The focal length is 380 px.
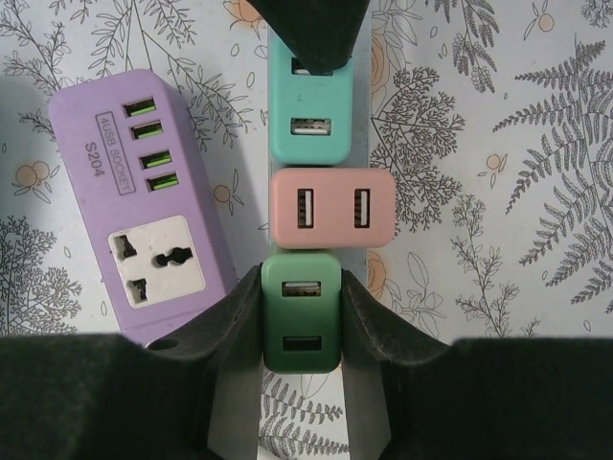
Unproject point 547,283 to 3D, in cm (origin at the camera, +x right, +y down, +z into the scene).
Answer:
(13.0, 3.0, 20.3)

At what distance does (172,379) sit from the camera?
33mm

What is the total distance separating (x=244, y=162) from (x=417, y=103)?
0.300ft

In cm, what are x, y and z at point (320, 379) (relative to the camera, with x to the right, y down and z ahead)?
(0.6, 8.1, 20.0)

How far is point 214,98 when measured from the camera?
7.22 inches

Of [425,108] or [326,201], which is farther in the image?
[425,108]

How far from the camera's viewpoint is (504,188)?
196 mm

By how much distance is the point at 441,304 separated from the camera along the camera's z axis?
0.658 feet

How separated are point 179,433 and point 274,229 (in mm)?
85

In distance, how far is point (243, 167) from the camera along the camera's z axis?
0.187 metres

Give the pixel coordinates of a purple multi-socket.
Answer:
[144,206]

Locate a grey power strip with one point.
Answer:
[356,115]

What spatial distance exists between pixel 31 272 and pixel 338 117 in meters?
0.173

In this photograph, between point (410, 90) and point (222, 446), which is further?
point (410, 90)

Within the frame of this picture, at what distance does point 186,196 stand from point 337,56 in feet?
0.284

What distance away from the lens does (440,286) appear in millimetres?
199

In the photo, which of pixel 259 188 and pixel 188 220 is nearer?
pixel 188 220

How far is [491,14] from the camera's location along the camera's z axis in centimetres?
18.7

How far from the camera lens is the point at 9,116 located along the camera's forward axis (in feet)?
0.586
